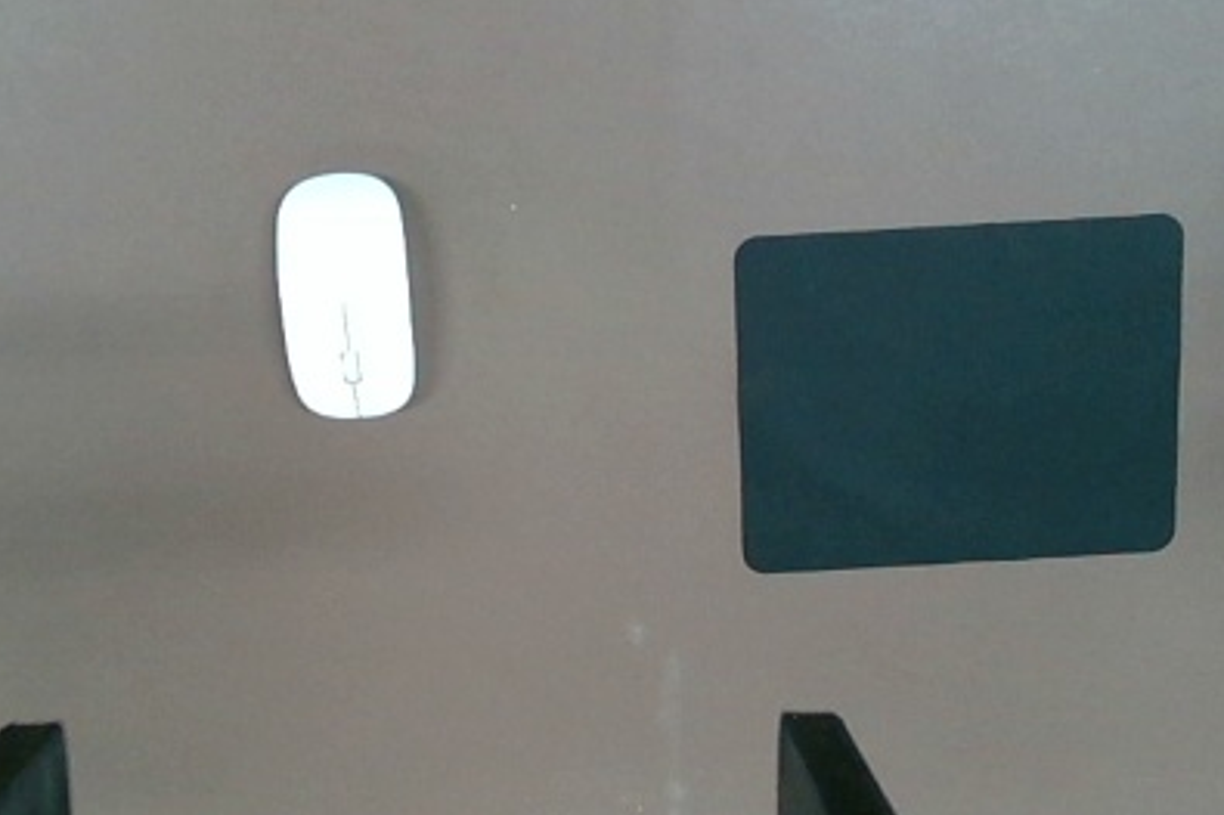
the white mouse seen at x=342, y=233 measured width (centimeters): 6
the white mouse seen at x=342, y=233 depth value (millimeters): 542
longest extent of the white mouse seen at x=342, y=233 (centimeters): 11
